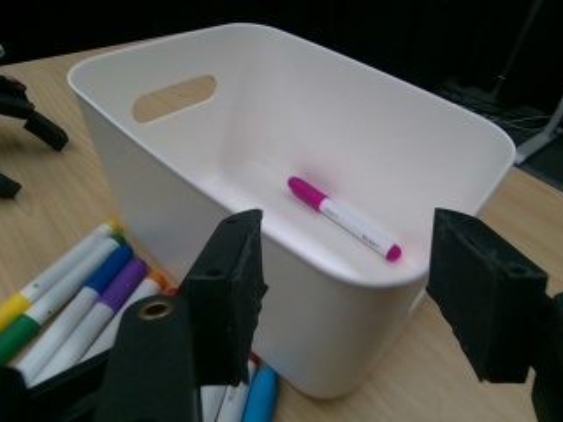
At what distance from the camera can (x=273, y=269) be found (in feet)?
0.57

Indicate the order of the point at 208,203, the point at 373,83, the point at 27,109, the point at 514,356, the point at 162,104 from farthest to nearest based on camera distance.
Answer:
the point at 162,104, the point at 27,109, the point at 373,83, the point at 208,203, the point at 514,356

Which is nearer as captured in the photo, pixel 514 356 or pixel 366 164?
pixel 514 356

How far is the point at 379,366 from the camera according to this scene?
27.5cm

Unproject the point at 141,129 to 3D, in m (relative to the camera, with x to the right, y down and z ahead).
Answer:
(-0.113, -0.067, 0.321)

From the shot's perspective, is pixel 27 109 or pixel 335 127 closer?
pixel 335 127

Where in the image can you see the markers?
(57, 305)

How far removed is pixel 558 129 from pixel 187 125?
6.497 ft

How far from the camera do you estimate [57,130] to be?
417 millimetres

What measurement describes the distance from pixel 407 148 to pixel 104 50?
536mm

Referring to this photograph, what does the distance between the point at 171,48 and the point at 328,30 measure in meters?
1.63

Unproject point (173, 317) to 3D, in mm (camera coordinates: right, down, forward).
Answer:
(-18, 18, 64)

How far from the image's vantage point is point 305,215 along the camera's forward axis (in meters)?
0.38

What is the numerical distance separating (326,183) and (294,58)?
11.9cm

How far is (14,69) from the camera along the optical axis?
0.56m

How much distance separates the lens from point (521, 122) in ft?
5.97

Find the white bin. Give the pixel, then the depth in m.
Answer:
(294, 264), 0.160 m

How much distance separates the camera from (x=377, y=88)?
11.49 inches

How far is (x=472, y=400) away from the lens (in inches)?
10.18
